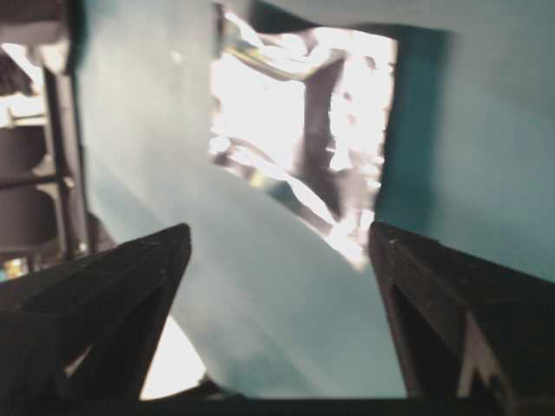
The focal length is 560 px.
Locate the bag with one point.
<304, 113>
